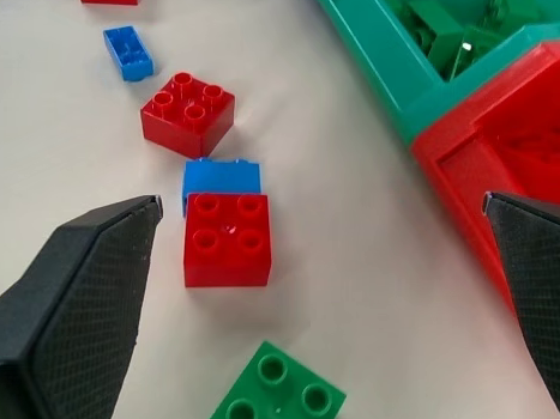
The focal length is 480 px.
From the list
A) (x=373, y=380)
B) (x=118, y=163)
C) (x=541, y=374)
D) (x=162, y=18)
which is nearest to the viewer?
(x=541, y=374)

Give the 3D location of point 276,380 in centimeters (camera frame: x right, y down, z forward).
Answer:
(-0.1, 5.2, 14.9)

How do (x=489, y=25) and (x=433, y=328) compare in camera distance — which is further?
(x=489, y=25)

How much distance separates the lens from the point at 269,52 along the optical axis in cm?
27.2

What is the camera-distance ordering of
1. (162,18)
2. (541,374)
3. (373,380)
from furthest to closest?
1. (162,18)
2. (373,380)
3. (541,374)

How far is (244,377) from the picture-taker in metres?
0.149

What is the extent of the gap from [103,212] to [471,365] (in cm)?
14.7

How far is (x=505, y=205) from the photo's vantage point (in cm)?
9.4

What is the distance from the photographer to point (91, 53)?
25.6 centimetres

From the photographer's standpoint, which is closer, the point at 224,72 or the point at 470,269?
the point at 470,269

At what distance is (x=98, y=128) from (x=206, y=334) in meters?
0.115

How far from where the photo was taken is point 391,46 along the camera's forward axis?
0.226 metres

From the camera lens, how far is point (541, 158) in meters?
0.184

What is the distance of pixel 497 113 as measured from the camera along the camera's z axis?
19.0 centimetres

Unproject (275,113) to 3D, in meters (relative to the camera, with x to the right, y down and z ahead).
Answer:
(-0.002, -0.050, 0.244)

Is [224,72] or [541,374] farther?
[224,72]

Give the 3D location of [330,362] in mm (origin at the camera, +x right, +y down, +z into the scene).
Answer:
(18, 54, 172)

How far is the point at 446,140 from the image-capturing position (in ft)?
0.649

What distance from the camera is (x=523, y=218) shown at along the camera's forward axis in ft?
0.286

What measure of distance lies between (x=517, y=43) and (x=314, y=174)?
102 mm

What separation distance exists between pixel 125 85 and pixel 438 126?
0.156 metres

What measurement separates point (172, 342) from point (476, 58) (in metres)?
0.203

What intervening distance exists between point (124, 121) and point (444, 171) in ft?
0.495
